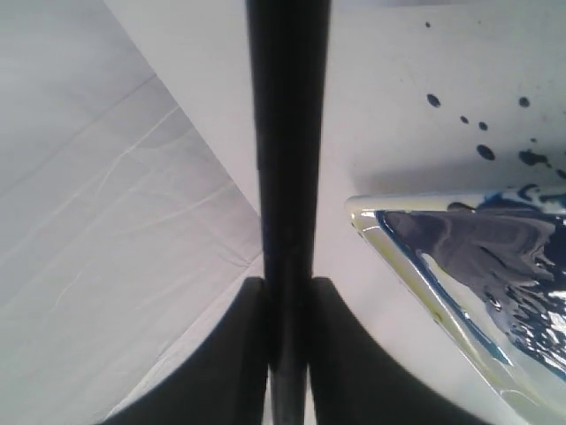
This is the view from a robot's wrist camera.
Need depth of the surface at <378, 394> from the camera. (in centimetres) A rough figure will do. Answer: 7 cm
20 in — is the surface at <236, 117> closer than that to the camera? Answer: yes
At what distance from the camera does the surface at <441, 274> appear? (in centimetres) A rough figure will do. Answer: 23 cm
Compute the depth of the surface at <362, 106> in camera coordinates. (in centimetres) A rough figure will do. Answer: 18 cm
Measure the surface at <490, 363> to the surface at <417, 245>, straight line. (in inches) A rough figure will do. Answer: 4 in
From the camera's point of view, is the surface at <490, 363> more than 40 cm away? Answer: no
